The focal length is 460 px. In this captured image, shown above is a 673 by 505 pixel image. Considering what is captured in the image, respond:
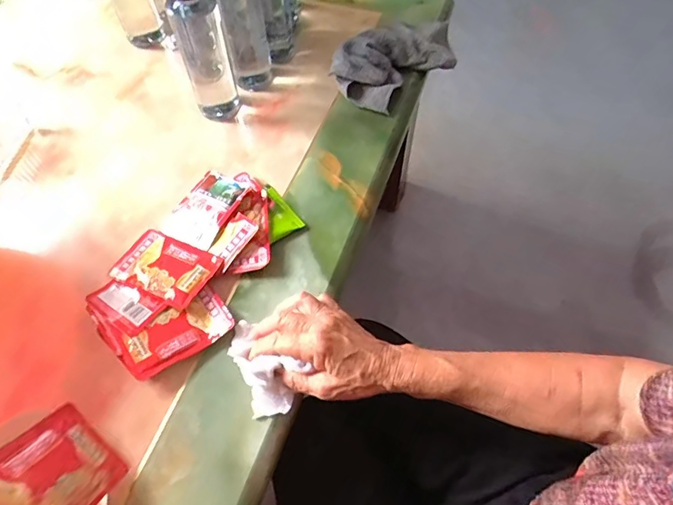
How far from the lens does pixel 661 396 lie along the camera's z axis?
12.28 inches

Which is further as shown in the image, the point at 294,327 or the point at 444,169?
the point at 444,169

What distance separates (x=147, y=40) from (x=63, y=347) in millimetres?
475

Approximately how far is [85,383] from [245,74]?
0.435 m

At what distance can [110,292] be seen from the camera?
456 mm

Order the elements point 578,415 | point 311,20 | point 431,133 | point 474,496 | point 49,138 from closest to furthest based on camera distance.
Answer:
point 578,415 → point 474,496 → point 49,138 → point 311,20 → point 431,133

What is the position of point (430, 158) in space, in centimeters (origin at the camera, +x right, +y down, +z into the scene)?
(28.2, -28.3, 138.3)

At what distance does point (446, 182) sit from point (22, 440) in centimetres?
129.8

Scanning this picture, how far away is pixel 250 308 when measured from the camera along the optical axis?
470 millimetres

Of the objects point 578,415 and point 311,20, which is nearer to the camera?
point 578,415

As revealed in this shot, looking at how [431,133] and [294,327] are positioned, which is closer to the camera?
[294,327]

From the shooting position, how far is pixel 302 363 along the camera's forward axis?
0.396 metres

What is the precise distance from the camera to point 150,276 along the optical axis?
0.466m

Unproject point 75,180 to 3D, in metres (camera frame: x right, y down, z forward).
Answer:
(-0.329, -0.091, 0.582)

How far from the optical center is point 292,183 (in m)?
0.538

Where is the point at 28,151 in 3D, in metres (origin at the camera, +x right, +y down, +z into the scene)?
(-0.395, -0.129, 0.589)

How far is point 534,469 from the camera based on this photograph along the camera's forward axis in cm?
43.5

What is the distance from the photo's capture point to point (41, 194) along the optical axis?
0.572 metres

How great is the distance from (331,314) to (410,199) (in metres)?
0.806

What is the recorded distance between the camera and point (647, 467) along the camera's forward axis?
0.294 metres

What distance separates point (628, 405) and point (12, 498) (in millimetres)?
423

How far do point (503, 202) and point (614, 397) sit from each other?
1.208 metres

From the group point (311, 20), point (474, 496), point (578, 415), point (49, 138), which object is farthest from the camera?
point (311, 20)
